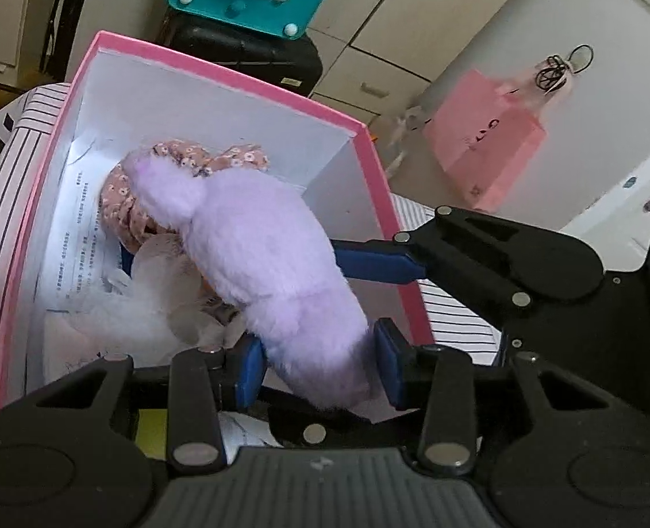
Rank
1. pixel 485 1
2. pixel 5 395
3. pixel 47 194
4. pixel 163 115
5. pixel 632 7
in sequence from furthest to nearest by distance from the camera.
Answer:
pixel 485 1
pixel 632 7
pixel 163 115
pixel 47 194
pixel 5 395

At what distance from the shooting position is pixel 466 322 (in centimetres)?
45.2

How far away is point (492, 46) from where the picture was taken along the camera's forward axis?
109.7cm

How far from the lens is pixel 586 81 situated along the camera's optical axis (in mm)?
836

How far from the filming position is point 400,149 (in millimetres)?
1303

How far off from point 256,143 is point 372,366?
217 millimetres

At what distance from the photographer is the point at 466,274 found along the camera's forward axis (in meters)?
0.165

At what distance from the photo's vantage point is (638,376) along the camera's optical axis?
0.116 m

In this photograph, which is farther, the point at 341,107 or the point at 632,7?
the point at 341,107

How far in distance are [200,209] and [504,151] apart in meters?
0.971

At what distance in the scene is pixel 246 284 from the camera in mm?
136

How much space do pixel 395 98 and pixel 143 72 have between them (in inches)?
47.09

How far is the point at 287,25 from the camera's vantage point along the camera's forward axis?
2.567 ft

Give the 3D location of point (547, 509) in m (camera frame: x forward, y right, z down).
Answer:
(0.047, 0.031, 0.035)

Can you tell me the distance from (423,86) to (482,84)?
30.3 centimetres

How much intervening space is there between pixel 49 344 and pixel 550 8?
51.50 inches

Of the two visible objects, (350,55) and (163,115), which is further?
(350,55)

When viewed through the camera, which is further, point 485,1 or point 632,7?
point 485,1

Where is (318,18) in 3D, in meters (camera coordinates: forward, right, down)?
(0.977, -0.016, -0.631)

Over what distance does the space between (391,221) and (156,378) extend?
205mm

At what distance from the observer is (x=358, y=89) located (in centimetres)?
123.6

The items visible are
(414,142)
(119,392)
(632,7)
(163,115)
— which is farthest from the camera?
(414,142)

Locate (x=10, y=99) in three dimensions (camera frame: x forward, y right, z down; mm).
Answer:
(931, -917, -458)
